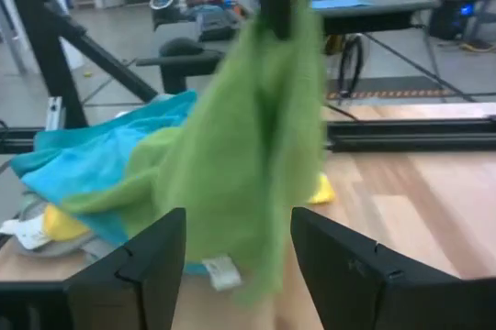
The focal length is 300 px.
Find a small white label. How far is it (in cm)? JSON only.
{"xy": [224, 275], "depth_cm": 22.0}
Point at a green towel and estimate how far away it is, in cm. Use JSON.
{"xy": [229, 166], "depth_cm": 18.0}
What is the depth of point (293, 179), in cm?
17.0
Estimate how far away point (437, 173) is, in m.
0.407
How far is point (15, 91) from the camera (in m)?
3.476
